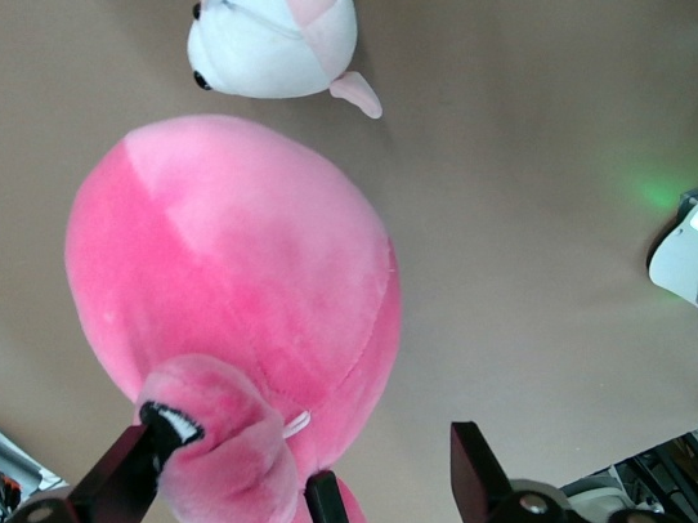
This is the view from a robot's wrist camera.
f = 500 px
Which direction, left or right, would a camera pan that heads away from the pink toy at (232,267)? Answer: right
Lowering the maximum range of a depth filter until one of the pink toy or the pale pink-and-white puppy plush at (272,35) is dropped, which goes first? Answer: the pale pink-and-white puppy plush
